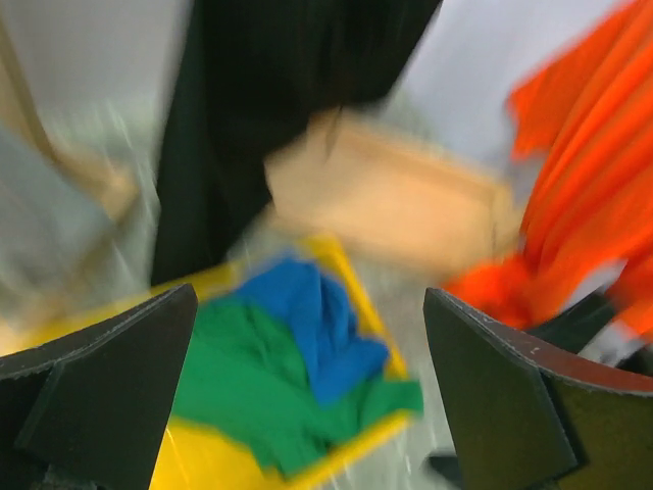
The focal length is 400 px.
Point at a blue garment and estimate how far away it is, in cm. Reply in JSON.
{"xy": [298, 295], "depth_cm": 44.8}
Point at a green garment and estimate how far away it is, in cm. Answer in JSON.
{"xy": [243, 382], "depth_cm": 41.8}
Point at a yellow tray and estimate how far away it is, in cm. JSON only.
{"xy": [198, 459], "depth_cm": 43.0}
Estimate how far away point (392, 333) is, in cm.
58.2
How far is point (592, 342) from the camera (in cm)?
24.9
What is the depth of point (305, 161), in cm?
67.3
